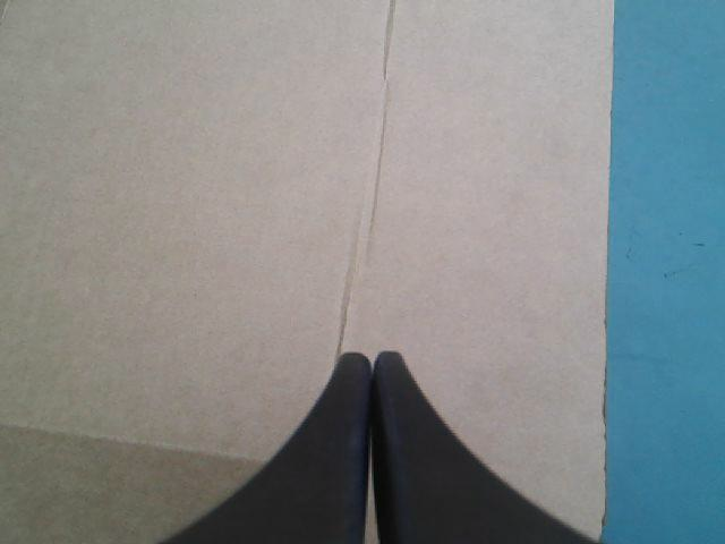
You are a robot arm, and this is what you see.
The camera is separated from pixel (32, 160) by 25.6 cm.
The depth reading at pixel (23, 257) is 24.3 cm.
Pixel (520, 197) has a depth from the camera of 23.9 cm.
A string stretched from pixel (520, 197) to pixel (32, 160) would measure 21.8 cm.
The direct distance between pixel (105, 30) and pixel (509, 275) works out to 22.3 cm.
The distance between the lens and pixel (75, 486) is 21.5 cm.
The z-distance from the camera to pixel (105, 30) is 27.4 cm.
